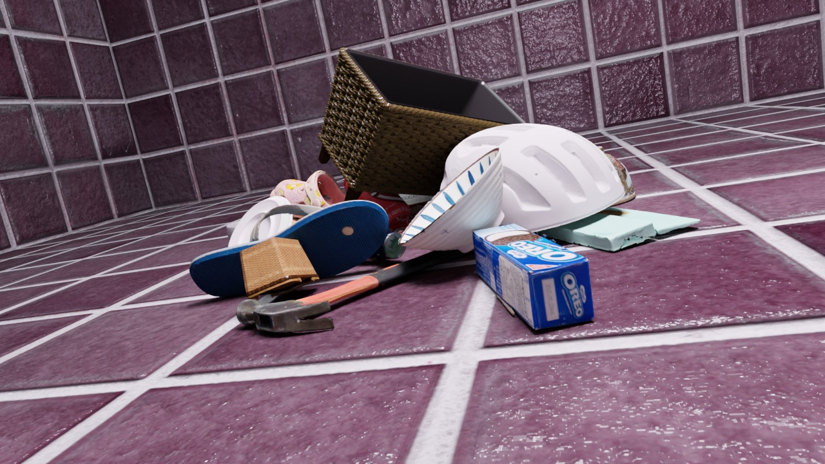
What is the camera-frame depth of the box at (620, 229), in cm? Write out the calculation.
Edge pixels: (542, 233), (699, 220)
Physical size across the view: about 21.3 cm
Size in pixels = sqrt((699 - 542)^2 + (233 - 220)^2) = 158 px
Focal length: about 590 px
Distance from the camera = focal length * physical size / size in pixels = 590 * 21.3 / 158 = 79.5 cm
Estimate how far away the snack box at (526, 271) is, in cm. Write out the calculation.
Edge pixels: (476, 272), (589, 272)
Physical size across the view: about 11.6 cm
Size in pixels = 589 - 476 = 113 px
Distance from the camera = focal length * physical size / size in pixels = 590 * 11.6 / 113 = 60.6 cm
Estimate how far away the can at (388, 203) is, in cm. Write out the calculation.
Edge pixels: (362, 192), (402, 230)
Physical size across the view: about 10.2 cm
Size in pixels = sqrt((402 - 362)^2 + (230 - 192)^2) = 55 px
Distance from the camera = focal length * physical size / size in pixels = 590 * 10.2 / 55 = 109.4 cm
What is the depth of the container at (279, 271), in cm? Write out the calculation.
Edge pixels: (244, 286), (313, 266)
Physical size across the view: about 9.2 cm
Size in pixels = sqrt((313 - 244)^2 + (286 - 266)^2) = 72 px
Distance from the camera = focal length * physical size / size in pixels = 590 * 9.2 / 72 = 75.4 cm
